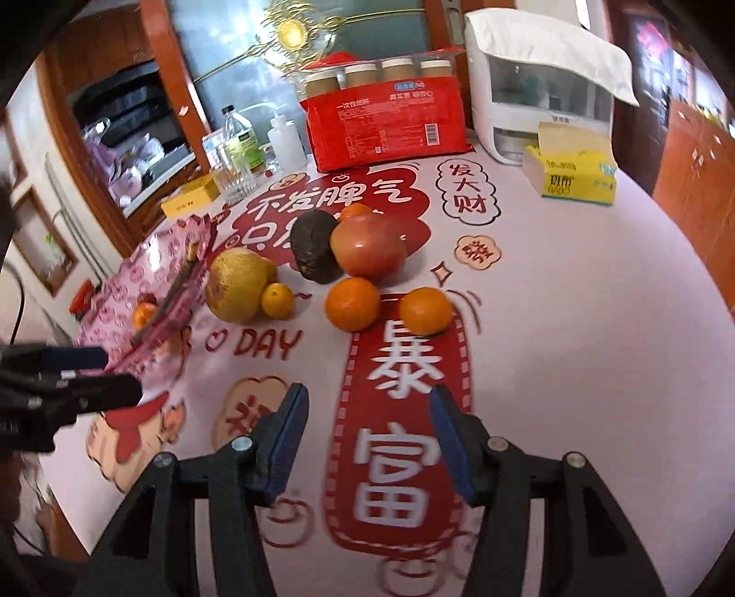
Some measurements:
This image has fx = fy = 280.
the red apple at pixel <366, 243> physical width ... 6.0 centimetres
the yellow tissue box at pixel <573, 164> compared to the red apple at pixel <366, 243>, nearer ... The red apple
